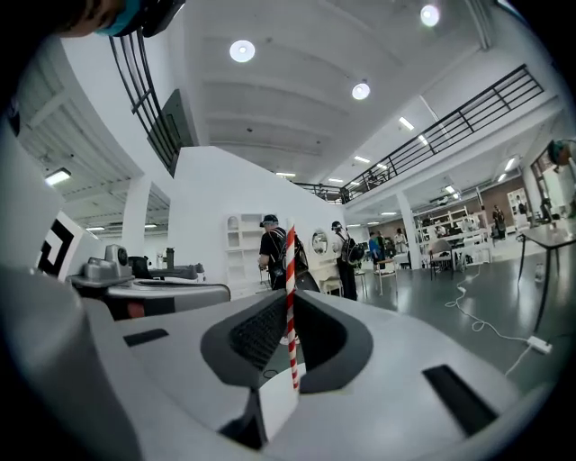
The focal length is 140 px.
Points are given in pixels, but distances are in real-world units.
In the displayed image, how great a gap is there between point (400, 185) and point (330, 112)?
156.32 inches

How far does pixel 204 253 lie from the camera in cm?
218.8

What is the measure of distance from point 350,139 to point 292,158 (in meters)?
3.277

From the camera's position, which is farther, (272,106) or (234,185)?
(272,106)

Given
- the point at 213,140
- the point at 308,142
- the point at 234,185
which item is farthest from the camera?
the point at 308,142

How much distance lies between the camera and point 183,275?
1.083m

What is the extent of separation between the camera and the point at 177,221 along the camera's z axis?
2178 millimetres

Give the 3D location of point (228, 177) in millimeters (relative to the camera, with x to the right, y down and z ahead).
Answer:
(-1355, -1071, 2707)

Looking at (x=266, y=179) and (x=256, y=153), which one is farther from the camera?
(x=256, y=153)

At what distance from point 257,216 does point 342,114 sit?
5647 mm

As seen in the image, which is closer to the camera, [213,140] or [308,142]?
[213,140]

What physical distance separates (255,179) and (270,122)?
376.0 cm

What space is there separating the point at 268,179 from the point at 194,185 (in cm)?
162.6

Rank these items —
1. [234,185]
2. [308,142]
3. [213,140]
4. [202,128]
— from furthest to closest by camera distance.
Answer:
1. [308,142]
2. [213,140]
3. [202,128]
4. [234,185]

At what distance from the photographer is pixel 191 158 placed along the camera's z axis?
249.1cm

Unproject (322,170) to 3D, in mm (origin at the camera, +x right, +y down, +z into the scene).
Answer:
(1871, -3315, 7530)

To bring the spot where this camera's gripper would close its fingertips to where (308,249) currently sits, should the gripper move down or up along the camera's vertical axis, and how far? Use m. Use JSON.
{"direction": "down", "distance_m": 0.451}

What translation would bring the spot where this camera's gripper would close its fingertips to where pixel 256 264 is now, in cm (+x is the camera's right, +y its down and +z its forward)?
(-61.9, 63.6, 233.0)

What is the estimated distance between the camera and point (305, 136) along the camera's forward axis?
18.843ft

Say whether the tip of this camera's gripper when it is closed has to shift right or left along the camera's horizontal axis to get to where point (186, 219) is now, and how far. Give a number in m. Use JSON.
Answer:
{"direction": "left", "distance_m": 1.982}

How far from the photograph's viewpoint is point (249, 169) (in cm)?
295.5

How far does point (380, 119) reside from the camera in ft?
11.928

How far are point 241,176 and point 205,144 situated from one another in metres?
3.617

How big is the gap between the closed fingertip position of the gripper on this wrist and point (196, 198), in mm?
3011

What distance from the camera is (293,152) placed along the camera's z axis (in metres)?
6.808

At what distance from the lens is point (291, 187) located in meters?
3.240

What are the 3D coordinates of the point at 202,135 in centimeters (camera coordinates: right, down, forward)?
(-327.0, -342.0, 399.0)
